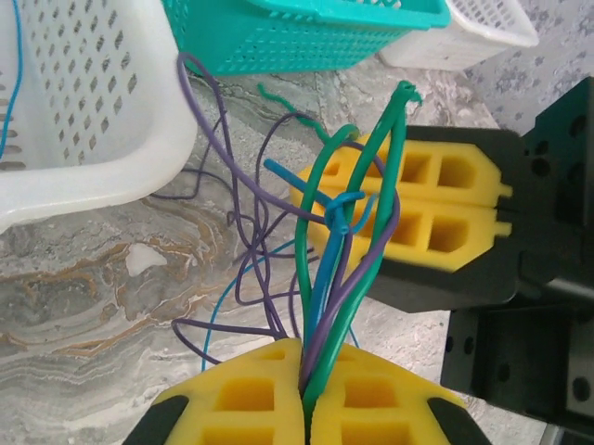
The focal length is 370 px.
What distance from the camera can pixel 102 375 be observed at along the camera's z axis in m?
0.173

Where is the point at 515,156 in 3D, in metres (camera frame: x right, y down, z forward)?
(0.062, -0.019, 0.104)

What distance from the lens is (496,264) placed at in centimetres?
9.4

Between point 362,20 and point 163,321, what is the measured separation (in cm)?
22.1

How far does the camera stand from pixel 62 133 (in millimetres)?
183

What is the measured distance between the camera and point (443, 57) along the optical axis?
45.6 centimetres

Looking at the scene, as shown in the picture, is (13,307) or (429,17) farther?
(429,17)

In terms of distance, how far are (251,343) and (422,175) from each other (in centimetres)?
15.5

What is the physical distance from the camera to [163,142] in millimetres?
120

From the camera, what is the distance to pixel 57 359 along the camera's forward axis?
16.6cm

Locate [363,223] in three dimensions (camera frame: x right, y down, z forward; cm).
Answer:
(1.7, 0.0, 10.3)

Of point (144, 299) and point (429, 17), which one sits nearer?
point (144, 299)

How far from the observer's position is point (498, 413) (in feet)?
1.040

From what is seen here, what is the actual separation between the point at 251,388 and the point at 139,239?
6.34 inches

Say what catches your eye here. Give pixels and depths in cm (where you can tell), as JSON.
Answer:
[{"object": "tangled cables", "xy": [325, 278]}, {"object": "blue knot", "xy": [339, 206], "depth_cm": 8.2}]

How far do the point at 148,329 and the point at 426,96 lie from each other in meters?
0.439

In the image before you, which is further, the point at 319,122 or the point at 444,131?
the point at 319,122

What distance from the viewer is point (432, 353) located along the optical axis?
30.0cm
